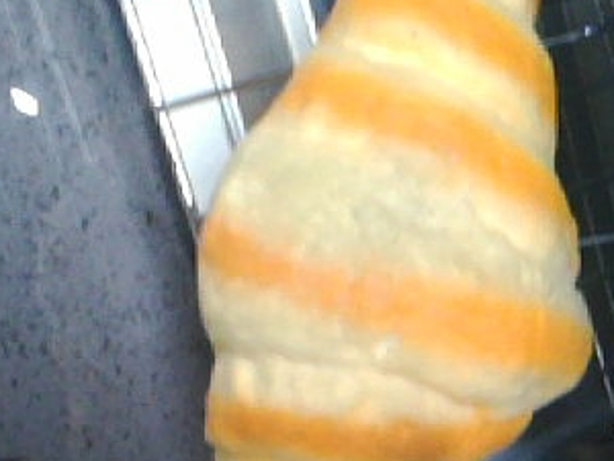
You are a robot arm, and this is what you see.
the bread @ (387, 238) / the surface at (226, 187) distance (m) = 0.03
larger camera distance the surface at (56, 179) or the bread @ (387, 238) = surface at (56, 179)
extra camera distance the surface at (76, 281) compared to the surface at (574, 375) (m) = 0.07
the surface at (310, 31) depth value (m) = 0.26
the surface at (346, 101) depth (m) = 0.18
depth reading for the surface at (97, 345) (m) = 0.26
